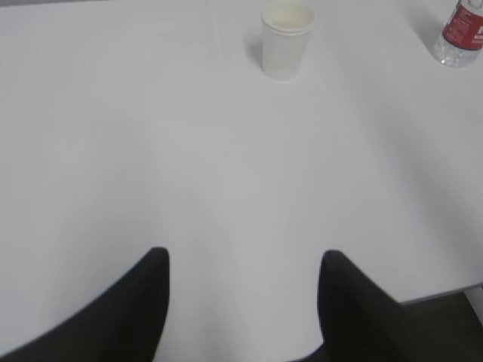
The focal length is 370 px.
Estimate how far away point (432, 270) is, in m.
0.370
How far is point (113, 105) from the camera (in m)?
0.487
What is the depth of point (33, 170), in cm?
42.3
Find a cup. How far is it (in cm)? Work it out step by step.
Pixel: (287, 19)
Edge pixels: (263, 40), (307, 40)
Apparent span = 307 - 263 = 44 px
Real span ~ 5.8 cm
Depth = focal length * real span / apparent span = 370 * 5.8 / 44 = 48.8 cm
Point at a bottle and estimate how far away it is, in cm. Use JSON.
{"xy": [458, 45], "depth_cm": 54.0}
